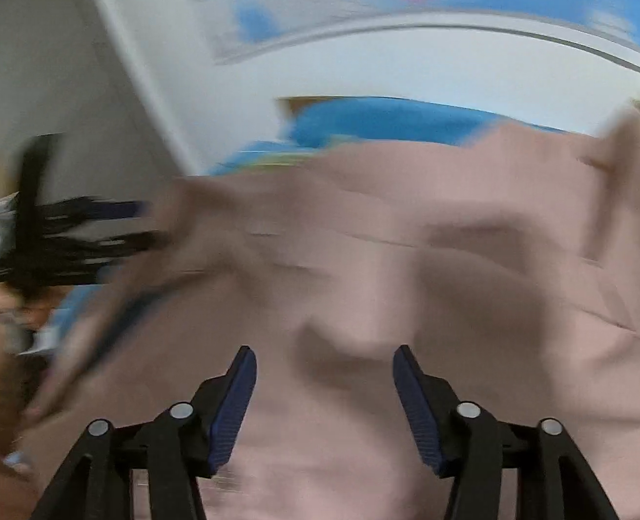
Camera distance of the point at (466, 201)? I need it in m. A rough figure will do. Approximately 0.20 m.
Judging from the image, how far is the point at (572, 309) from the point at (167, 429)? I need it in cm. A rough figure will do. Estimated: 20 cm.
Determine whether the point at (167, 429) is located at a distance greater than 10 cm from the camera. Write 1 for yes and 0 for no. 0
